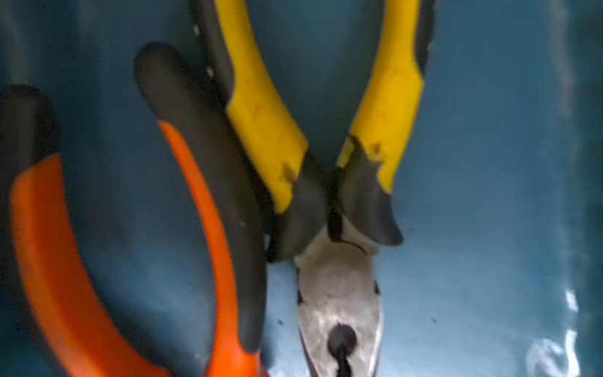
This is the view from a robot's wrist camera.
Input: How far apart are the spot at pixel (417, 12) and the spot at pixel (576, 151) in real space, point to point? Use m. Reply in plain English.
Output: About 0.059 metres, straight-line.
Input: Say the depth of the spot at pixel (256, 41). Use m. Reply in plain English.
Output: Close to 0.122 metres.
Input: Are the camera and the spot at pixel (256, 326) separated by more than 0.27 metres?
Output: no
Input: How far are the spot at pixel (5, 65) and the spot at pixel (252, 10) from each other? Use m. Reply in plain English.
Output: I get 0.057 metres.
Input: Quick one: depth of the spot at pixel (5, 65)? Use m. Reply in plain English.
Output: 0.119 metres, roughly.
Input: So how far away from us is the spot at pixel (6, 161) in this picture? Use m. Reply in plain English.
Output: That's 0.111 metres.
